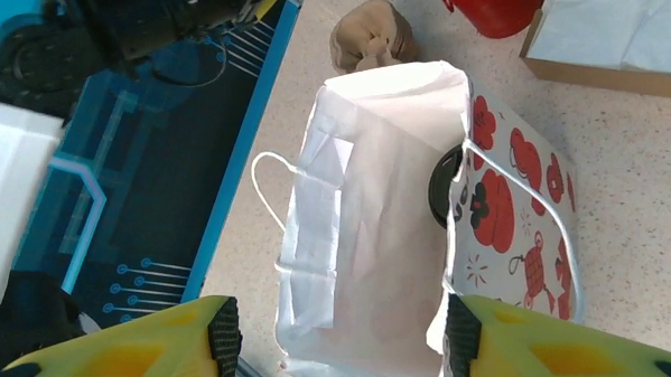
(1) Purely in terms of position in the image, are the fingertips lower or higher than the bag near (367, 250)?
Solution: lower
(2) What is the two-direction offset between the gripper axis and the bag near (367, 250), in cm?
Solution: 2.5 to the right; 16.8 down
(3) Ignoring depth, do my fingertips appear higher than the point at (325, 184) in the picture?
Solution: no
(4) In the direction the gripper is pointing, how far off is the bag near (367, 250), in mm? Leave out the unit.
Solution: 232
